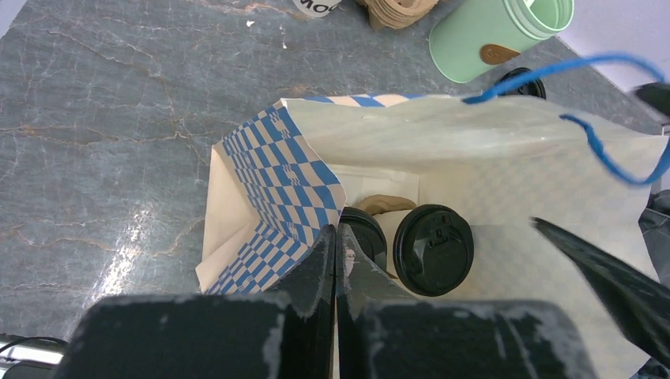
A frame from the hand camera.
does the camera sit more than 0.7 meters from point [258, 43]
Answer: No.
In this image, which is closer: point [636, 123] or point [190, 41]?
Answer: Point [190, 41].
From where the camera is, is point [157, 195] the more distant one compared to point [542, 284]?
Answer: Yes.
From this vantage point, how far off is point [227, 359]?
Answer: About 0.03 meters.
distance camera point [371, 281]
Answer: About 0.09 meters.
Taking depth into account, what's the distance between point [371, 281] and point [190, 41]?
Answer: About 0.39 meters.
